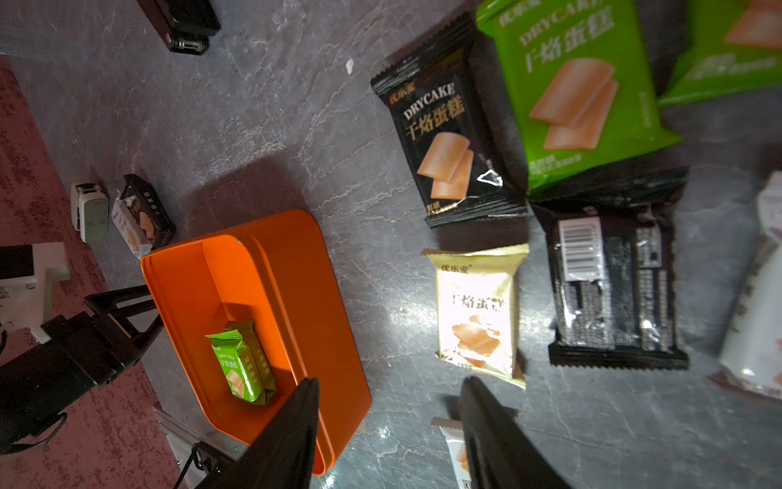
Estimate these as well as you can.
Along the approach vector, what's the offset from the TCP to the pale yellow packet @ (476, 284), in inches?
Roughly 2.4 inches.
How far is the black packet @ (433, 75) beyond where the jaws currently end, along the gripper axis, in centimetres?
Roughly 8.6 centimetres.
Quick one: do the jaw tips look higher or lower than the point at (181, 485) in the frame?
Higher.
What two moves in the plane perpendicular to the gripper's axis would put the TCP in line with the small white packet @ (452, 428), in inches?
1.7 inches right, 4.1 inches down.
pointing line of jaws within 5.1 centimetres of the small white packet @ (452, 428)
No.
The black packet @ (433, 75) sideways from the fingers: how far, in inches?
0.8 inches right.
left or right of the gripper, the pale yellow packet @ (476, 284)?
Right.
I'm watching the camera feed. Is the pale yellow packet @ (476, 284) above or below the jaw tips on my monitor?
Above.
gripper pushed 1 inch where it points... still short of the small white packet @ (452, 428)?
Yes.
